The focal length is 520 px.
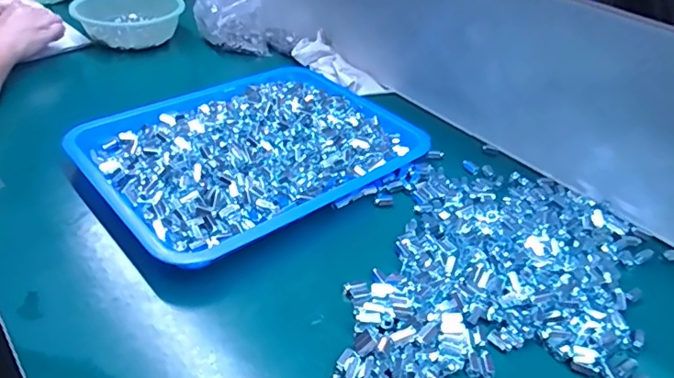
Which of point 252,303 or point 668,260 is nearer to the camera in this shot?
point 252,303

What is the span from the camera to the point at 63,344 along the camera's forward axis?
44.3 centimetres

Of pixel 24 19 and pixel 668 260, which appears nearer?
pixel 668 260

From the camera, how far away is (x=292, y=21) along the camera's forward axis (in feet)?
3.089

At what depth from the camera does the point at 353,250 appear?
55.2 cm

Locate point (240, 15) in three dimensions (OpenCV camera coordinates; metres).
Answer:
(-0.169, -0.304, 0.911)

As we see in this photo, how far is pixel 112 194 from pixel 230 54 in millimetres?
468

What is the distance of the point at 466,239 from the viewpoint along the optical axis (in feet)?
1.795

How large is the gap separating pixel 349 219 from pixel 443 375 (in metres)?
0.216

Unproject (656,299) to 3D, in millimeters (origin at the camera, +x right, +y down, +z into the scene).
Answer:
(325, 113, 532)

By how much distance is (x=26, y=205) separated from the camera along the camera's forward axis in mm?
583

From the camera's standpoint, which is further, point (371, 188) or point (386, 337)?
point (371, 188)

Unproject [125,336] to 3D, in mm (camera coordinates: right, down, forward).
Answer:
(-184, 128, 453)

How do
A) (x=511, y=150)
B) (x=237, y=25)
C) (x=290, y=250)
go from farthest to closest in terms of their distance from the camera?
(x=237, y=25) → (x=511, y=150) → (x=290, y=250)

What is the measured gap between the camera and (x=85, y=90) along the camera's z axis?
3.108ft

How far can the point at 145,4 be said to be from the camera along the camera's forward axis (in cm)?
100.3

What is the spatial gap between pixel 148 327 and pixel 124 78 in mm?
628

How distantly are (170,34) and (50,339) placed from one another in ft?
2.116

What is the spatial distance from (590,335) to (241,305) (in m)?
0.317

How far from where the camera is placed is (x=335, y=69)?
33.52 inches

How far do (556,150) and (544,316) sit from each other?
276mm

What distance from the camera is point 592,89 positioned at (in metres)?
0.623

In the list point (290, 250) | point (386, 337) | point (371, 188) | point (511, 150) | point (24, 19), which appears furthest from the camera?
point (24, 19)
